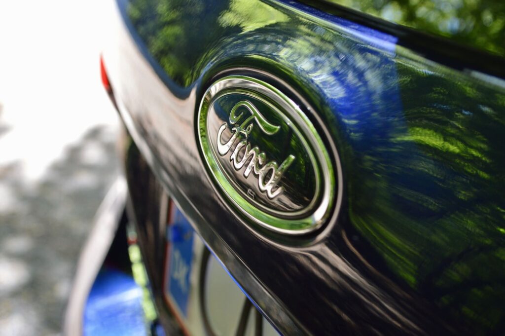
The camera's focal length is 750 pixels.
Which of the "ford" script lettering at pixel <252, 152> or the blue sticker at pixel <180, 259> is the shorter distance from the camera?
"ford" script lettering
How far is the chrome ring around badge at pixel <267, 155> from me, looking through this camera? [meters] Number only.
0.487
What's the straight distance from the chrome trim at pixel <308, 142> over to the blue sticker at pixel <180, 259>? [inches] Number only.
10.9
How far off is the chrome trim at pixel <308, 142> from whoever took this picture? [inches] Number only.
18.2
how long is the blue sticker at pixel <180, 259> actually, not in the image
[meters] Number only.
0.097
